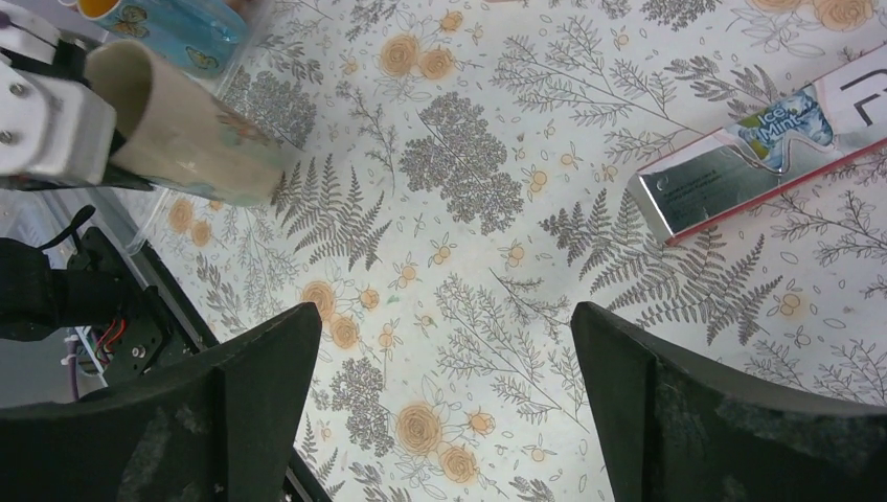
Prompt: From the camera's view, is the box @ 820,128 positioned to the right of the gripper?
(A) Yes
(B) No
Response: A

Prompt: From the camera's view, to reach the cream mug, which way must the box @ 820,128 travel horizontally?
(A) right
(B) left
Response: B

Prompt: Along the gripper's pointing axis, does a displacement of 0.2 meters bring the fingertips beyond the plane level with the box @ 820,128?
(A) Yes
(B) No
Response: A

